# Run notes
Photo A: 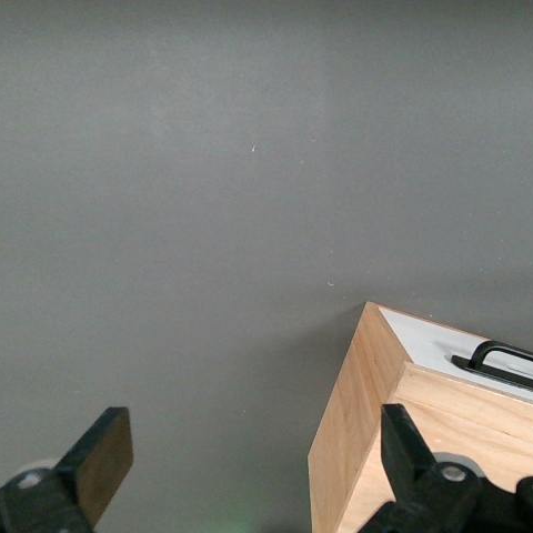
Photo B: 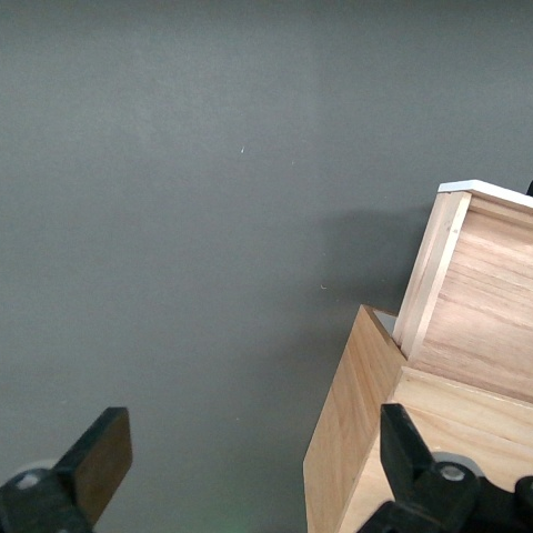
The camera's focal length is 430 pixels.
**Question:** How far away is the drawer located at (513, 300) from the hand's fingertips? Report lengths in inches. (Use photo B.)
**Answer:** 15.1 inches

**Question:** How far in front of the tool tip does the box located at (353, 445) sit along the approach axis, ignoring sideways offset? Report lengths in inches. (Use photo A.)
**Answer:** 11.1 inches

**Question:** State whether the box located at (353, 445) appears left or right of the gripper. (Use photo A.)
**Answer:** Right

